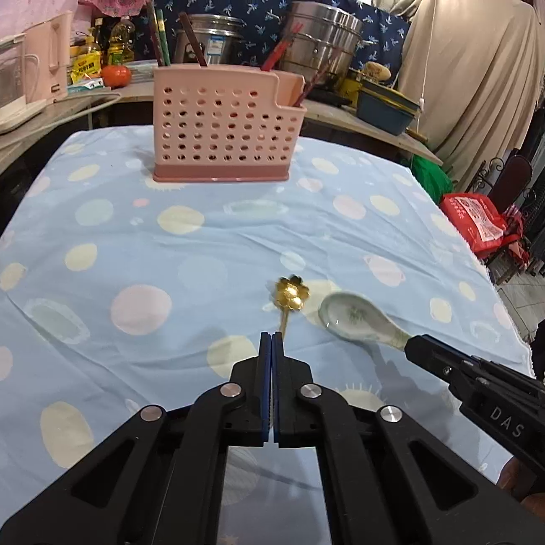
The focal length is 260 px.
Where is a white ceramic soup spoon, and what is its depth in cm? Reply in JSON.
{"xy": [349, 317], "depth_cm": 19.9}
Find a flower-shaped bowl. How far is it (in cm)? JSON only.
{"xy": [291, 291], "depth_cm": 20.9}
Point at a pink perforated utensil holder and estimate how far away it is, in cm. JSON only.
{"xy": [225, 130], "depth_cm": 26.2}
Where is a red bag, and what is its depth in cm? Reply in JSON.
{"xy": [477, 222], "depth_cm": 79.5}
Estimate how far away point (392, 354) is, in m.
0.197
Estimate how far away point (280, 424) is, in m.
0.067
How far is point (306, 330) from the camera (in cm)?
19.8
